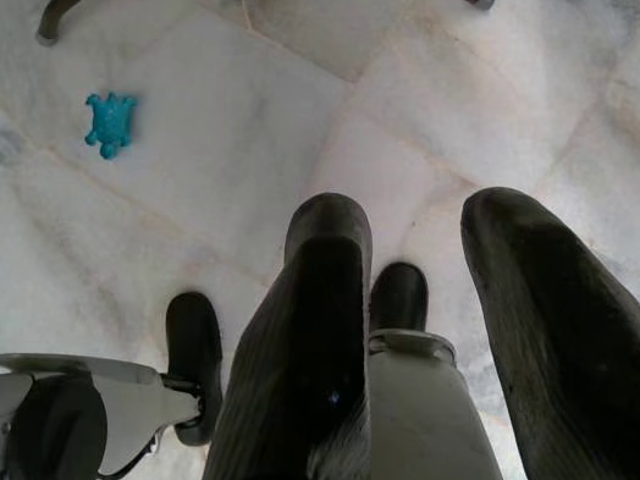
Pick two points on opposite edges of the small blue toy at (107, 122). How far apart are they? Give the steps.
Physical size ≈ 8.6 cm
Endpoints: (102, 155), (112, 93)
Size in the image = √((112 − 102)² + (155 − 93)²) = 63 px
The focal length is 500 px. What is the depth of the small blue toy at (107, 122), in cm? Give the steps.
Distance = focal length × physical size / size in the image = 500 × 8.6 / 63 = 68.3 cm
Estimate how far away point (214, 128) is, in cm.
67.3
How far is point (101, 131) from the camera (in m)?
0.67
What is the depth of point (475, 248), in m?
0.10
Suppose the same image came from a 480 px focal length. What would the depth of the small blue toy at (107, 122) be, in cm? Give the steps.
Distance = focal length × physical size / size in the image = 480 × 8.6 / 63 = 65.5 cm
